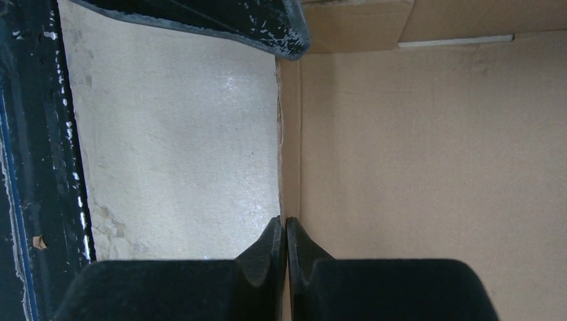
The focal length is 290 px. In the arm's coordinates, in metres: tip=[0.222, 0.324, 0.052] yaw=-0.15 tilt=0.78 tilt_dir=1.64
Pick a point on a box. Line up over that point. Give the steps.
Box: at (424, 127)
Spot straight below the gripper: (294, 206)
Error right in the image ≈ 0.073 m
Error up in the image ≈ 0.046 m
Image right, in the arm's axes = (cos(yaw), sin(yaw)) = (cos(-0.15), sin(-0.15)) = (0.989, -0.149)
Image up, in the arm's axes = (-sin(yaw), cos(yaw)) = (0.149, 0.989)
Move = error right * image right + error up * image up = 0.073 * (0.989, -0.149) + 0.046 * (0.149, 0.989) = (0.079, 0.035) m
Goal = tip + move = (0.222, 0.324) + (0.079, 0.035) = (0.301, 0.359) m
Distance to move = sqrt(0.079^2 + 0.035^2) = 0.086 m
Lined up to begin with (within 0.02 m)? 0.086 >= 0.02, so no
